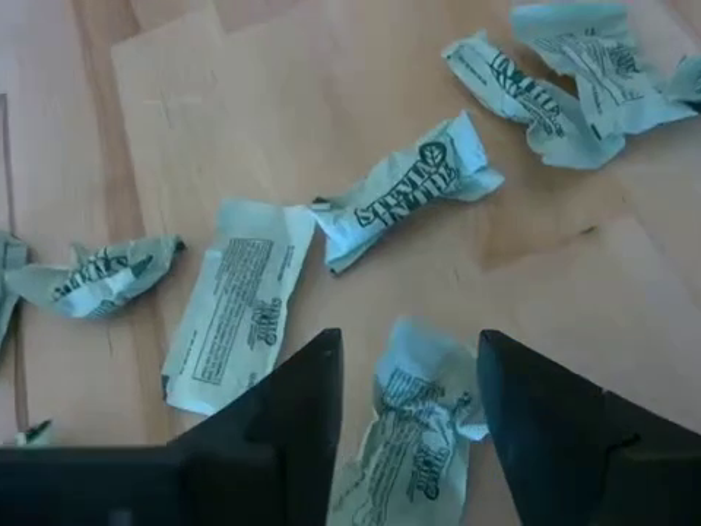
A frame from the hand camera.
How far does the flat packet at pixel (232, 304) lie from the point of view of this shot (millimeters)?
132 millimeters
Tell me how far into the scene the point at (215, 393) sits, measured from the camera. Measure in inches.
4.8 inches
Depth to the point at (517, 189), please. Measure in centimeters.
13.1 centimeters
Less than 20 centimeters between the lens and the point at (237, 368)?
Yes
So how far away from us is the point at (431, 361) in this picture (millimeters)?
102 millimeters
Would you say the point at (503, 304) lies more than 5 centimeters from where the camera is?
Yes
